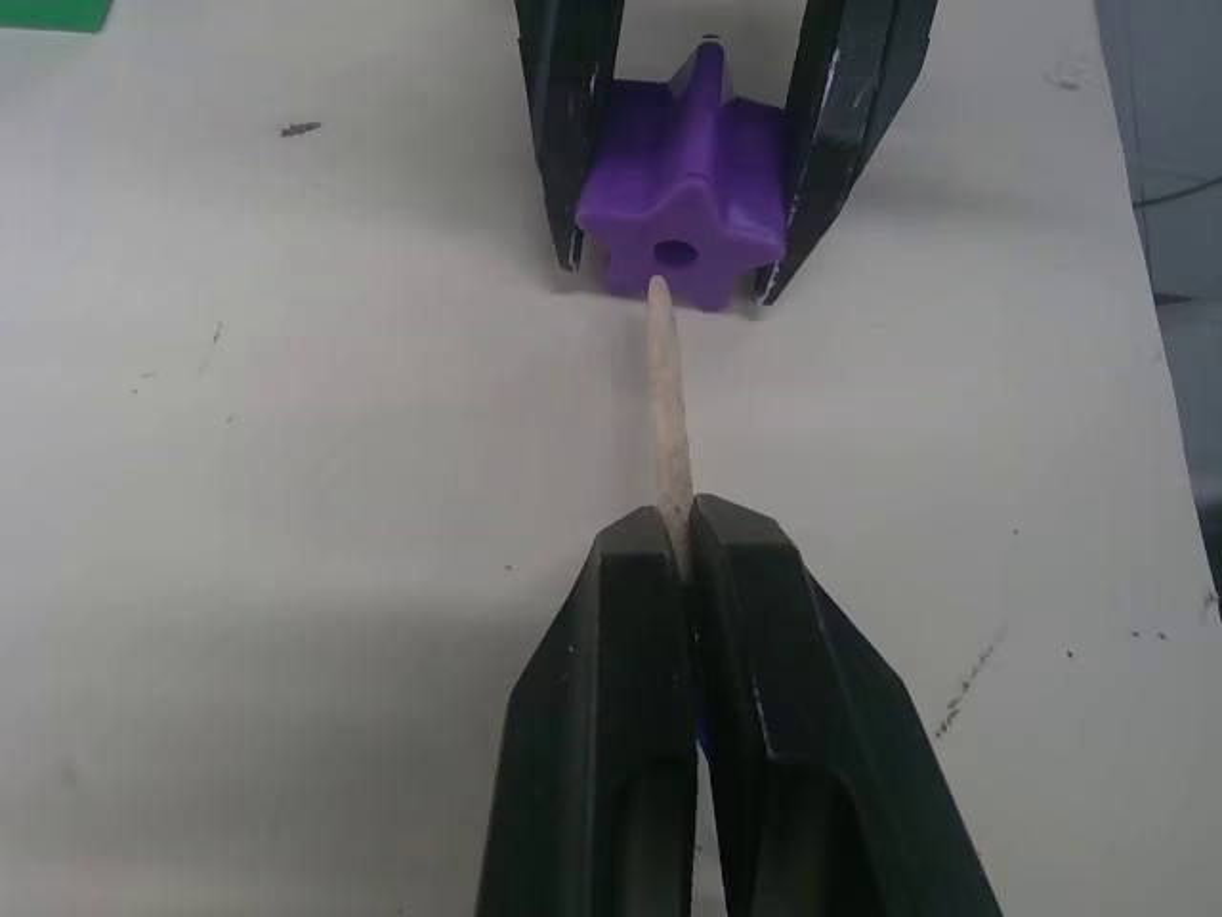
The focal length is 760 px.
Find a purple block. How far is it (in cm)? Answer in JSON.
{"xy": [680, 199], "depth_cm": 10.7}
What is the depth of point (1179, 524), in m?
0.121
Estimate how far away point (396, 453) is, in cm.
11.8
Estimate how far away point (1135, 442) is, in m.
0.126
